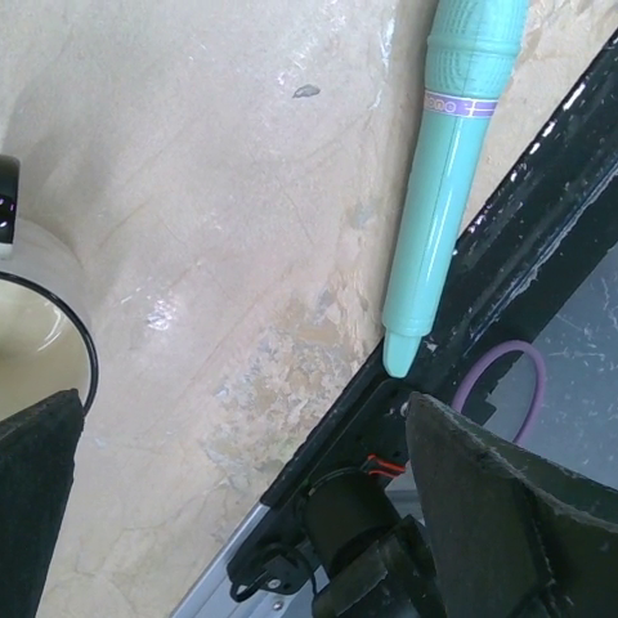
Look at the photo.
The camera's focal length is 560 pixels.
Which direction in the picture, left or right, would the teal toy microphone at x=475, y=37 travel if it were pushed directly toward the gripper?

left

To slip past the teal toy microphone at x=475, y=37 without contact, should the gripper travel along the right or left part of the frame?

left

